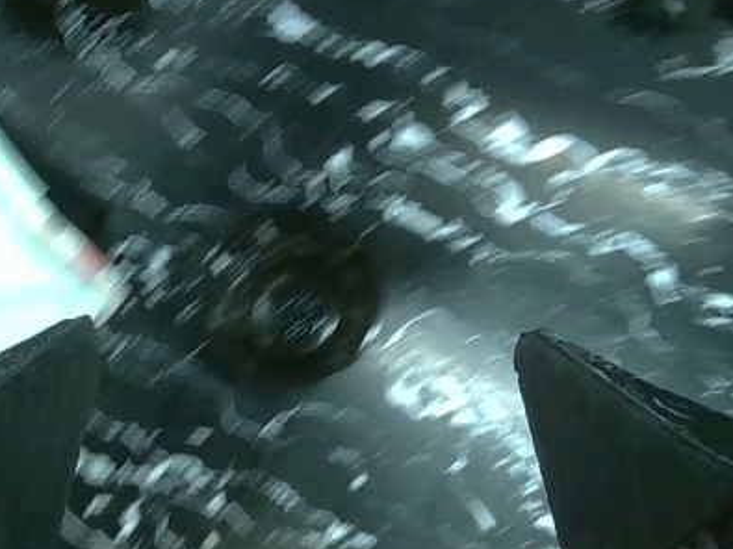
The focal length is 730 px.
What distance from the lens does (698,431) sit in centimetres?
9.4

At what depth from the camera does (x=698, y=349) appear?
0.447 metres

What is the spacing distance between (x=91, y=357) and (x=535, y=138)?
374 mm

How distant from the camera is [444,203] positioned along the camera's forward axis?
452mm

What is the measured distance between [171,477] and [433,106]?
0.277 m

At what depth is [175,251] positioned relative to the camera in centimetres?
43.6

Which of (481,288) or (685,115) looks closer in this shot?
(481,288)

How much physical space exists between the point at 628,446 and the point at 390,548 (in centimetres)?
33.9

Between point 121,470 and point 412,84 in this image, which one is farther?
point 412,84

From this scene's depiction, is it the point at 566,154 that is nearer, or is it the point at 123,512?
the point at 123,512

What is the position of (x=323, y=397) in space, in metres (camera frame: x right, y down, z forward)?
(-0.025, 0.072, 0.427)

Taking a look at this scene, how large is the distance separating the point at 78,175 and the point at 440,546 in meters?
0.310

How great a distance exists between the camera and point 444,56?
470 mm

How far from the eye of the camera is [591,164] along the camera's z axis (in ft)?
1.519

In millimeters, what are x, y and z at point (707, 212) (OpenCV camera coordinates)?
(213, -39, 462)

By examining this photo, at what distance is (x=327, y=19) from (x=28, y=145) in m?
0.208

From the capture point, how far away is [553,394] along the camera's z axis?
13.4 cm

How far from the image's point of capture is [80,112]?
44.7 cm

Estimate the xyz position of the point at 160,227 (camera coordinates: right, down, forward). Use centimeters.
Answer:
(-12.7, -2.9, 43.8)

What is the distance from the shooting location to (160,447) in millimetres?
415
